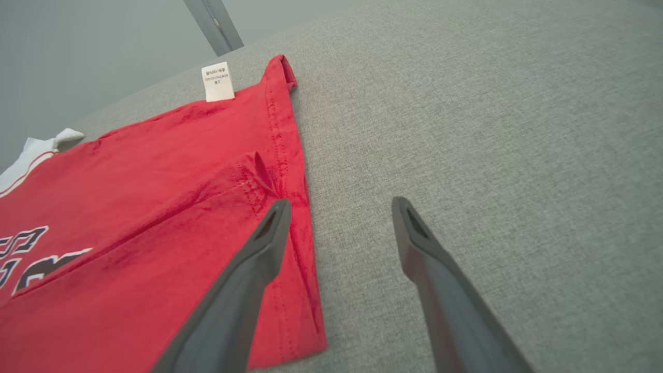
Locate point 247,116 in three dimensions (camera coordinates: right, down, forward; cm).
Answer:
(-6.7, -5.4, 20.3)

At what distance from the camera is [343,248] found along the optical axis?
0.130 metres

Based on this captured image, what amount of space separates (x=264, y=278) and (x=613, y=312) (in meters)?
0.129

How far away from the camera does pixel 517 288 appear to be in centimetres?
10.4

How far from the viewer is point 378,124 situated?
172 mm

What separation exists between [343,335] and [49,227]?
24.7 centimetres

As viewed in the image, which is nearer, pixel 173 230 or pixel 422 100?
pixel 173 230

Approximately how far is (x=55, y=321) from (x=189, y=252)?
90 mm

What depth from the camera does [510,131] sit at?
0.476 ft

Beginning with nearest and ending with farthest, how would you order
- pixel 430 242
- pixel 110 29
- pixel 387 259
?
1. pixel 430 242
2. pixel 387 259
3. pixel 110 29

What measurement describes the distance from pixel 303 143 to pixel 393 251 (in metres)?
0.096

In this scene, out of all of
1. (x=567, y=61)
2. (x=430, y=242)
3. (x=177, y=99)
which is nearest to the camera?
(x=430, y=242)

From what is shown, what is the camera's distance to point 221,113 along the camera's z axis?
22.1 centimetres

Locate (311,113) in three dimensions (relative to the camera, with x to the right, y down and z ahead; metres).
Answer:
(-0.015, -0.055, 0.195)

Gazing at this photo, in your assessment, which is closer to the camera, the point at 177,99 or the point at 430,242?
the point at 430,242

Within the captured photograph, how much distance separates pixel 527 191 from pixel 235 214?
153mm

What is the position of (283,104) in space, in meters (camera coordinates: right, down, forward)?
(-0.035, -0.058, 0.186)

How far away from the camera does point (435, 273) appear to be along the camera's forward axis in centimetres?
7.1

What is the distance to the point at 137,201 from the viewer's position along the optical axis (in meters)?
0.181

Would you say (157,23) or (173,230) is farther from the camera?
(157,23)

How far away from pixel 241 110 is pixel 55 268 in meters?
0.169

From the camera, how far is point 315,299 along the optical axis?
11.5cm

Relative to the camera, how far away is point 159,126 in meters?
0.234
